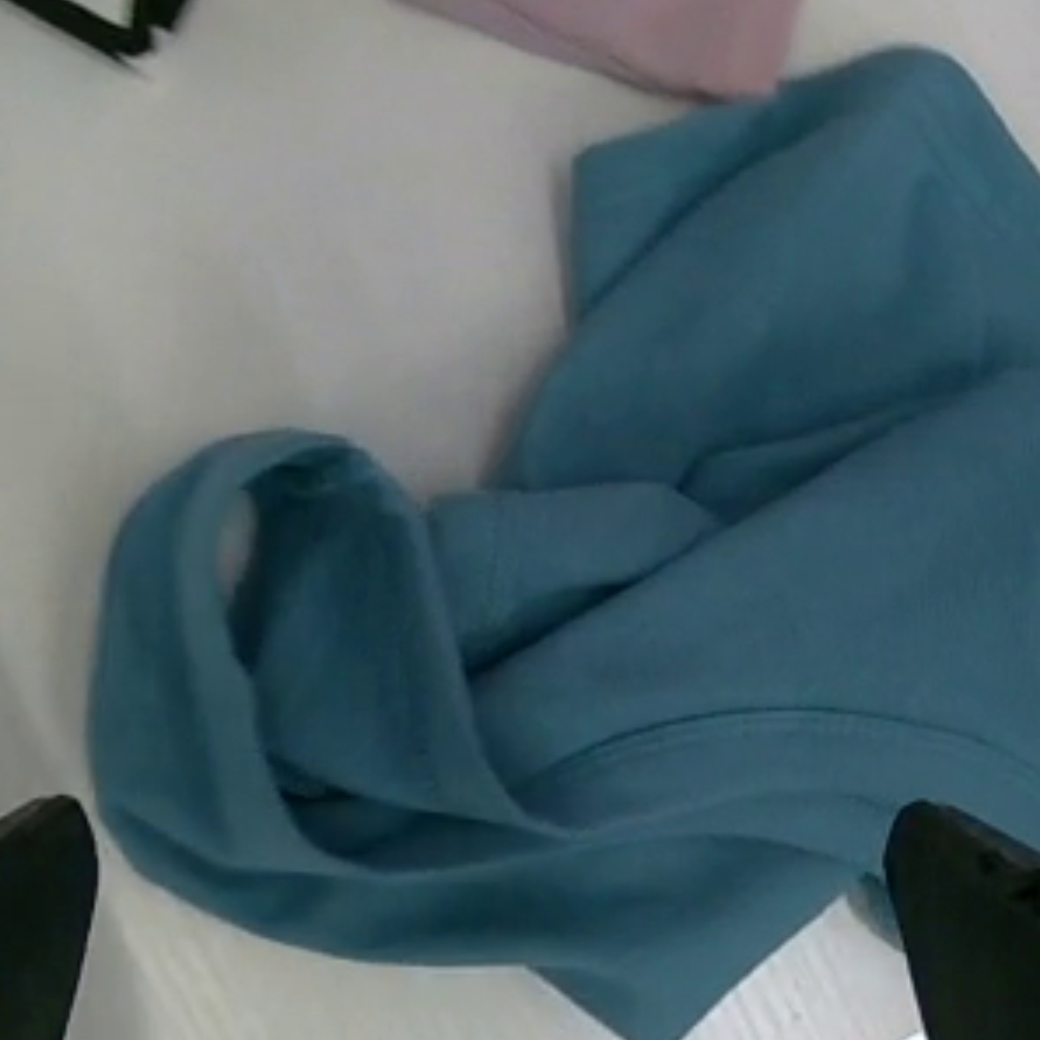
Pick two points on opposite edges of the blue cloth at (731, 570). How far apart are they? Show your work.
True size ≈ 19.6 cm
Opposite edges: (668, 127), (784, 938)
Size in pixels = √((784 − 668)² + (938 − 127)²) = 819 px
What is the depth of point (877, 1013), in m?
0.344
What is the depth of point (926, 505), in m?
0.298
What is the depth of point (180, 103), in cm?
33.7
